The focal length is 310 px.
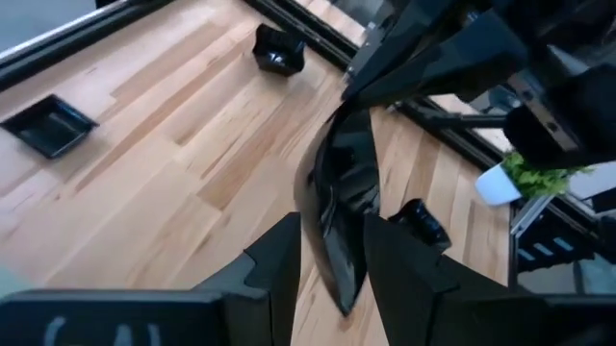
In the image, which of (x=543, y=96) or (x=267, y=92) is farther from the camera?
(x=267, y=92)

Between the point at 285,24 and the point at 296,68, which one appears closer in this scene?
the point at 296,68

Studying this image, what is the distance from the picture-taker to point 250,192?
0.408m

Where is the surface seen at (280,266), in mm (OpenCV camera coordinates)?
(-6, 19, 66)

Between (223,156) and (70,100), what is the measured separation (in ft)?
0.618

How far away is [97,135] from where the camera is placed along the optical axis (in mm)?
362

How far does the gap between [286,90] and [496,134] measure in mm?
489

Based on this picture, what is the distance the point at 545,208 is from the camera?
24.63 inches

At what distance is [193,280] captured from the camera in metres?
0.333

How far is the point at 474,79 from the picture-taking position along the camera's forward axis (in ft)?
0.526

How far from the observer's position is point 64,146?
33.6 centimetres

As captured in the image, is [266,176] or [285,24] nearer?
[266,176]

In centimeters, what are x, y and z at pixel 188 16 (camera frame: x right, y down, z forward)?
(-20.1, -26.2, 51.0)

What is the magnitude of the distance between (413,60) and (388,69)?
0.013m

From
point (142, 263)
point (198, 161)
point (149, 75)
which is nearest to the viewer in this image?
point (142, 263)

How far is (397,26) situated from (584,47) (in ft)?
0.283

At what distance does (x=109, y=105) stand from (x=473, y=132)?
2.141 ft

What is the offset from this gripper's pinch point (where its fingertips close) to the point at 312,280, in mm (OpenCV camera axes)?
(-7, 110, 276)

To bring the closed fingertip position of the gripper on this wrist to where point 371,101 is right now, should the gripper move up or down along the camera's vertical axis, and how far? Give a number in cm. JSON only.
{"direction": "up", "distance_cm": 5.7}

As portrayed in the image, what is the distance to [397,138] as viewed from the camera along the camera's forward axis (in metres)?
0.577

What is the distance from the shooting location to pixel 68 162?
336mm

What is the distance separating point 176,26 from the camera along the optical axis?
0.490m

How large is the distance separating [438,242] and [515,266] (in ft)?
0.676

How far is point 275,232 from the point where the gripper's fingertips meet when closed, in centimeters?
3.0

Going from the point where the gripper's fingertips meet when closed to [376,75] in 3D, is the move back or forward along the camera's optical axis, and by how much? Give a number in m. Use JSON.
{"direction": "forward", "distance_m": 0.047}

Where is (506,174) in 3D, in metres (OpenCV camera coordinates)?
(0.340, -0.002, 0.535)

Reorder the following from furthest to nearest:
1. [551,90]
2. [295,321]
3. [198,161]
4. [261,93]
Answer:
1. [261,93]
2. [198,161]
3. [295,321]
4. [551,90]
